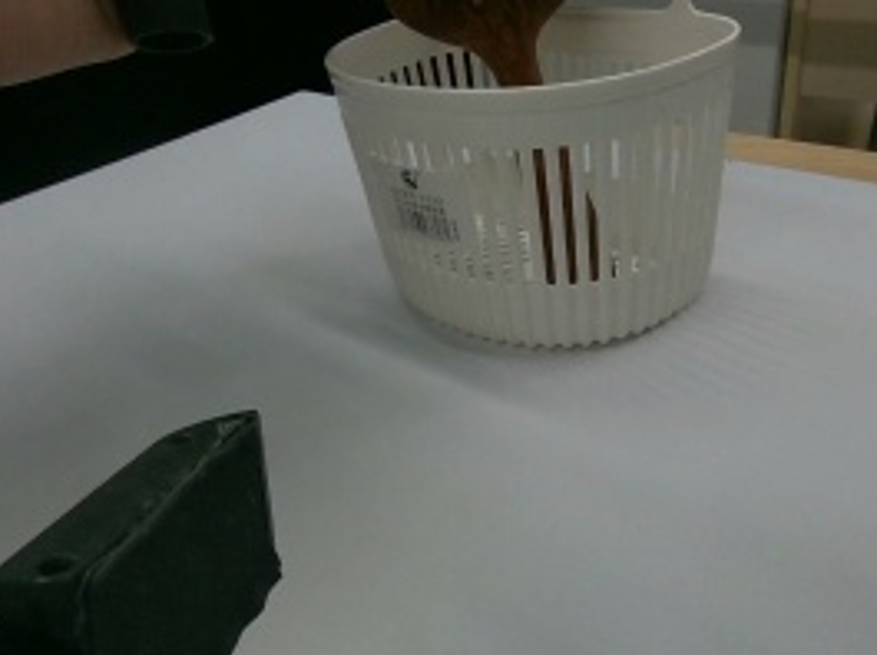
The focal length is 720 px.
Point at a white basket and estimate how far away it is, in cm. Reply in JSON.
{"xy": [551, 256], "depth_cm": 25.6}
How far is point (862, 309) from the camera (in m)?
0.28
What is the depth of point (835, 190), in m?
0.37
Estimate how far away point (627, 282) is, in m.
0.27
